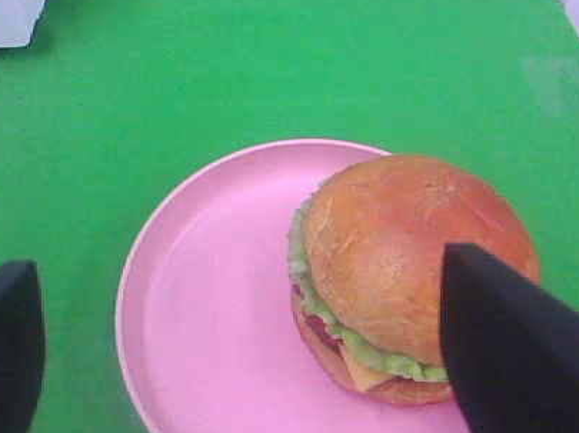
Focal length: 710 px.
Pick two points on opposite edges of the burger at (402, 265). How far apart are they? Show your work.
Actual span ≈ 12.1 cm
Edges: (324, 369), (471, 174)
Apparent span = √((471 - 324)² + (369 - 174)²) = 244 px
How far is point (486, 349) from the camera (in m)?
0.103
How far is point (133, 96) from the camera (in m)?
0.507
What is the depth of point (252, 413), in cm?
35.7
